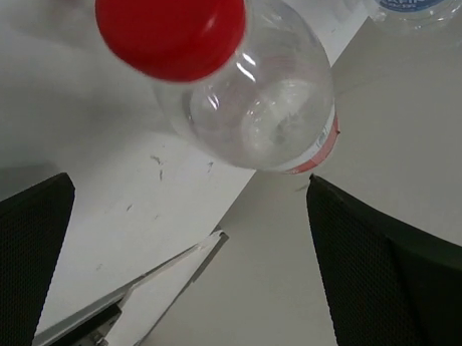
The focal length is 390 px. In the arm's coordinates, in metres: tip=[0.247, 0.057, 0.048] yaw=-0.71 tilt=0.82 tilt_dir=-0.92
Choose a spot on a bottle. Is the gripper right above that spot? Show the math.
Bottle: at (168, 2)
Going straight down, the gripper lands at: (121, 124)
Offset right in the picture ≈ 0.003 m
Offset up in the picture ≈ 0.081 m
Picture right, in the arm's axes = (cos(yaw), sin(yaw)) = (cos(-0.71), sin(-0.71)) = (0.758, -0.652)
Picture up, in the arm's axes = (-sin(yaw), cos(yaw)) = (0.652, 0.758)
Move = offset right · picture right + offset up · picture up = 0.003 · (0.758, -0.652) + 0.081 · (0.652, 0.758) = (0.055, 0.059) m
Goal = tip + move = (0.247, 0.057) + (0.055, 0.059) = (0.302, 0.116) m
Length of the move = √(0.055² + 0.059²) = 0.081 m
Lined up (within 0.02 m)? 0.081 ≥ 0.02, so no
